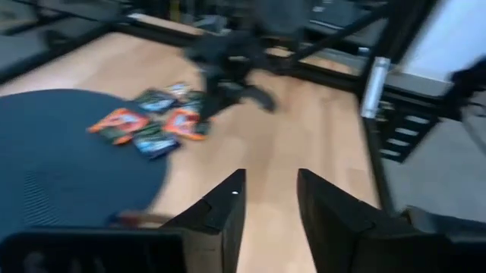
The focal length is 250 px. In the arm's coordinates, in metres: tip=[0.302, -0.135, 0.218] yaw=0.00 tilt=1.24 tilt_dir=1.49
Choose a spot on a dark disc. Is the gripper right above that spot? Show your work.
Dark disc: at (68, 167)
Spot straight below the gripper: below the image
Error right in the image: about -0.226 m
Error up in the image: about 0.176 m
Image right, in the arm's axes = (cos(yaw), sin(yaw)) = (cos(0.00), sin(0.00)) = (1.000, 0.000)
Image up, in the arm's axes = (-sin(yaw), cos(yaw)) = (0.000, 1.000)
Move = error right * image right + error up * image up = -0.226 * (1.000, 0.000) + 0.176 * (0.000, 1.000) = (-0.226, 0.176) m
New position = tip + move = (0.302, -0.135) + (-0.226, 0.176) = (0.076, 0.041) m
Length of the move = sqrt((-0.226)^2 + 0.176^2) = 0.286 m
Lined up (within 0.02 m)? 0.286 >= 0.02, so no
